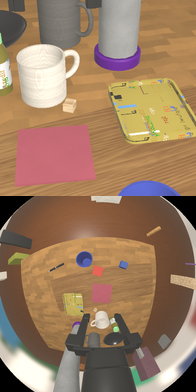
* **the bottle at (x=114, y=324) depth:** 36 cm
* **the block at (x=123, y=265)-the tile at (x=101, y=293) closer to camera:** the block
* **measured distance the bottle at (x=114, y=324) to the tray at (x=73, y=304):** 26 cm
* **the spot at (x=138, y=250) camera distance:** 33 cm
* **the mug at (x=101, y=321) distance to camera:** 43 cm
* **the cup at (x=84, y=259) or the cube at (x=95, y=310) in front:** the cup
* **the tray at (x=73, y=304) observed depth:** 40 cm
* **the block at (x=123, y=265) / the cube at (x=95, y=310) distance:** 28 cm
